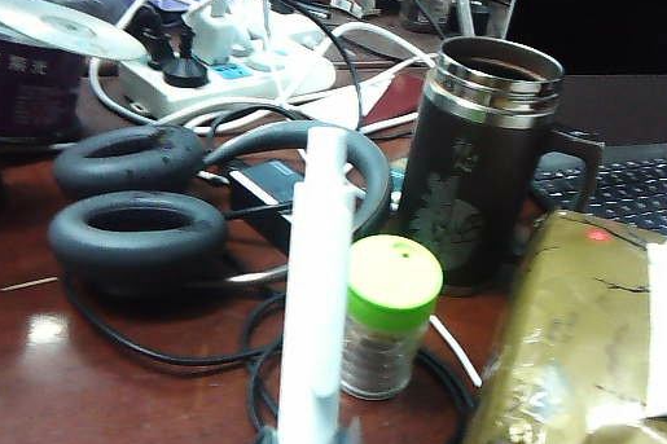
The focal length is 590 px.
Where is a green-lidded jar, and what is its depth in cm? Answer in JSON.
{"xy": [386, 317], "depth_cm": 27.7}
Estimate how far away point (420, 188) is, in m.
0.378
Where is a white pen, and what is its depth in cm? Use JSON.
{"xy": [315, 299], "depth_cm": 9.8}
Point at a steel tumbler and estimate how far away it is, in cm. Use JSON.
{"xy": [483, 168], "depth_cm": 34.8}
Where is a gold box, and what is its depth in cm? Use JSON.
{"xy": [580, 363], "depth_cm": 23.7}
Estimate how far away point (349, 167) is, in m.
0.476
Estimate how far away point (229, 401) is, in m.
0.310
